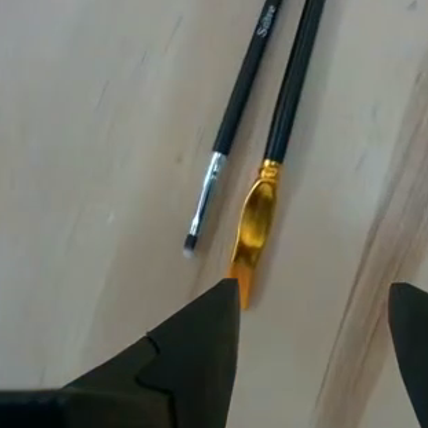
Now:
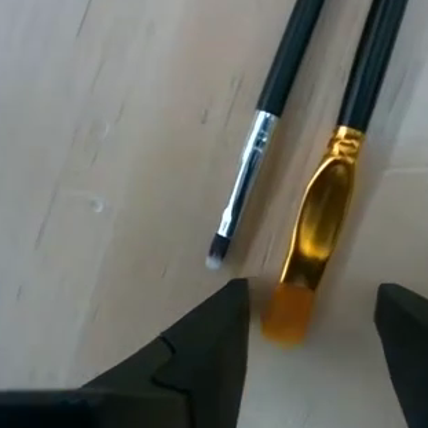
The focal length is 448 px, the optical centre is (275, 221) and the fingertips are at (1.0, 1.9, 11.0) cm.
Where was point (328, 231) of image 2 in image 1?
[261, 228]
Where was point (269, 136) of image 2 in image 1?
[220, 169]
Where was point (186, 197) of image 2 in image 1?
[170, 211]
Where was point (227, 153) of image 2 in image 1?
[196, 181]
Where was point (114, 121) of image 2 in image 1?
[121, 162]
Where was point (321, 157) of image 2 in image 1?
[254, 180]
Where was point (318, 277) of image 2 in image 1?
[256, 260]
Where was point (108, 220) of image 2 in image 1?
[117, 228]
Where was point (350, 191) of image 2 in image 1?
[274, 203]
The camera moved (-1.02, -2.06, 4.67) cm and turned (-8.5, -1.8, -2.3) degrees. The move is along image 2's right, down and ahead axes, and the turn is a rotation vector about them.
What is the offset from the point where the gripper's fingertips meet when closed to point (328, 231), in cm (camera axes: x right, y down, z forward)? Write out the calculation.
Match in image 1: (261, 228)
Lens distortion: small
Corrected for the turn = (261, 228) rotated by (8.5, 1.8, 2.3) degrees = (276, 161)
Parallax in y = 161 − 231 = -70 px
Pixels from centre = 161 − 221 = -60 px
Depth = (focal length × move down − pixels from centre × move ahead) ÷ parallax = (448 × (-2.06) − (-60) × 4.67) ÷ (-70) = (-922.88 − (-280.2)) ÷ (-70) = -642.68 ÷ (-70) = 9.2 cm
Right of the camera = (x − centre x) × depth ÷ focal length = (328 − 275) × 9.2 ÷ 448 = 1.1 cm
Down from the camera = (y − centre y) × depth ÷ focal length = (231 − 221) × 9.2 ÷ 448 = 0.2 cm
From the fingertips = (right, down, depth) − fingertips = (1.1, 0.2, 9.2) − (1.0, 1.9, 11.0) = (0.1, -1.7, -1.8) cm
Between the fingers? no
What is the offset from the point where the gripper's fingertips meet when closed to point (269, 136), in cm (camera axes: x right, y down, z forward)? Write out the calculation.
Match in image 1: (220, 169)
Lens distortion: small
Corrected for the turn = (220, 169) rotated by (8.5, 1.8, 2.3) degrees = (236, 98)
Parallax in y = 98 − 136 = -38 px
Pixels from centre = 98 − 221 = -123 px
Depth = (focal length × move down − pixels from centre × move ahead) ÷ parallax = (448 × (-2.06) − (-123) × 4.67) ÷ (-38) = (-922.88 − (-574.41)) ÷ (-38) = -348.47 ÷ (-38) = 9.2 cm
Right of the camera = (x − centre x) × depth ÷ focal length = (269 − 275) × 9.2 ÷ 448 = -0.1 cm
Down from the camera = (y − centre y) × depth ÷ focal length = (136 − 221) × 9.2 ÷ 448 = -1.7 cm
From the fingertips = (right, down, depth) − fingertips = (-0.1, -1.7, 9.2) − (1.0, 1.9, 11.0) = (-1.1, -3.6, -1.8) cm
Between the fingers? no
